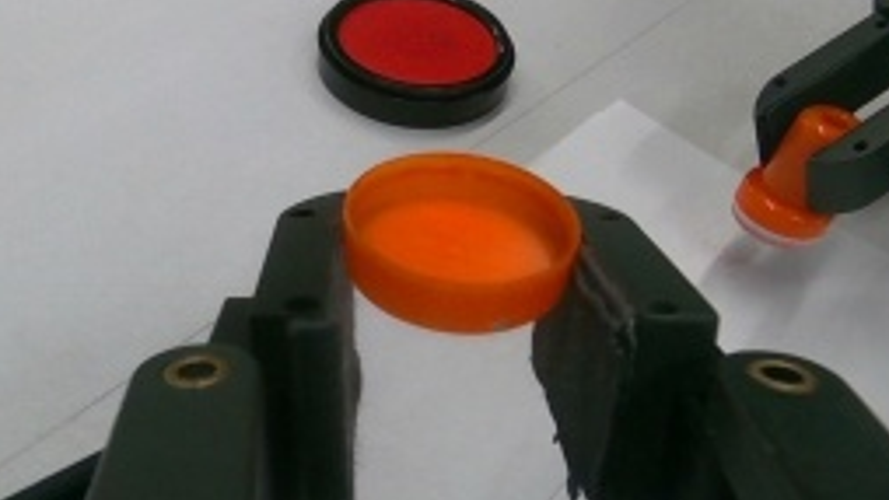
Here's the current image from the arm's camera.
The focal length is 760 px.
Q: Suppose you list the objects from nearest to farthest relative to the camera. Is the stamp listed earlier than the round orange cap at (x=460, y=246)?
Options: yes | no
A: no
Q: If the stamp tows the round orange cap at (x=460, y=246) behind it, which way is the pair heading in the image, right or left?
Options: left | right
A: right
Q: From the viewpoint of someone facing the lens, which side is the round orange cap at (x=460, y=246) on when compared to the stamp, right or left?
Options: left | right
A: right
